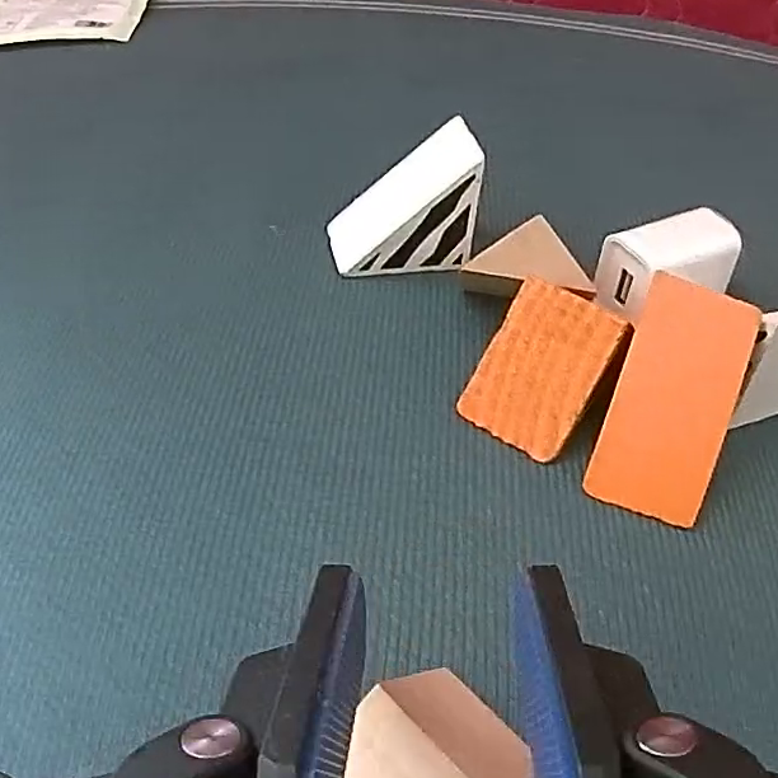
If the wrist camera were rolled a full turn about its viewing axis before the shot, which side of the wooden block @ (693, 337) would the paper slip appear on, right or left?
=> left
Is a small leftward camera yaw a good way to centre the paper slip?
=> yes
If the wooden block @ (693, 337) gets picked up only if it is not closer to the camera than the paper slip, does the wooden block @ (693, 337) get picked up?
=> no
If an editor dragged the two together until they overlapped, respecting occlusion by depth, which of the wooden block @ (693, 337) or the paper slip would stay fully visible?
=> the wooden block
